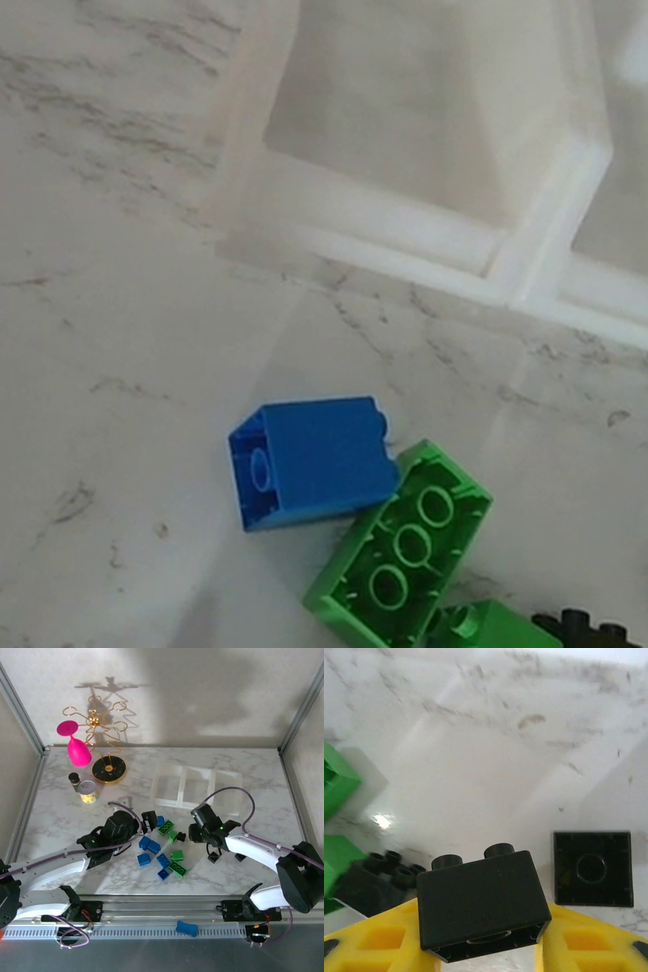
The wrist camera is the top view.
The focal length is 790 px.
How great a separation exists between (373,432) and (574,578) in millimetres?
111

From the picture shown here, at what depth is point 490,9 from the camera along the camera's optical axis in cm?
35.3

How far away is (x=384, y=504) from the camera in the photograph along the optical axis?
242 millimetres

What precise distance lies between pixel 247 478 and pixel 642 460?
18.0cm

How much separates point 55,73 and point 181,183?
6.0 cm

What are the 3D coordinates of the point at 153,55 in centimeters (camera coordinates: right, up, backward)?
(-6.6, 10.5, -30.6)

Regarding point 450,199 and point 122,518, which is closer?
point 122,518

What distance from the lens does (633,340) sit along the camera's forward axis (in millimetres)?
321

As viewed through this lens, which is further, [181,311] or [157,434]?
[181,311]

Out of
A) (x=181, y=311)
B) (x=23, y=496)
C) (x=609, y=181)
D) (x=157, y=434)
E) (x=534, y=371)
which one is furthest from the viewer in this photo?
(x=609, y=181)

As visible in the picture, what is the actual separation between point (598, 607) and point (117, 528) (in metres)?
0.180

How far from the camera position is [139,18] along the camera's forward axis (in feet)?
1.020

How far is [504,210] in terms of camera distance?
0.295 m

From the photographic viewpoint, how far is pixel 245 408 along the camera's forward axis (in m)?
0.263

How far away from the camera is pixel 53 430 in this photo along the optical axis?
234 mm

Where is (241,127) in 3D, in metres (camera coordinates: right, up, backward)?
(-0.025, 0.061, -0.246)

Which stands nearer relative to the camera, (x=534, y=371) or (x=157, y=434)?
(x=157, y=434)

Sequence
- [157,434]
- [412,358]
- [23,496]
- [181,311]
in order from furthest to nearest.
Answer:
[412,358] > [181,311] > [157,434] > [23,496]

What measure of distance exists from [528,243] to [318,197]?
0.082 metres

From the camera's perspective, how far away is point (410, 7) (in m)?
0.376

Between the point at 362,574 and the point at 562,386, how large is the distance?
0.136 metres

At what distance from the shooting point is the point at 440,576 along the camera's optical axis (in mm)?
245

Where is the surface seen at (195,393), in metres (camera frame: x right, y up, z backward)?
(-0.041, -0.023, -0.258)
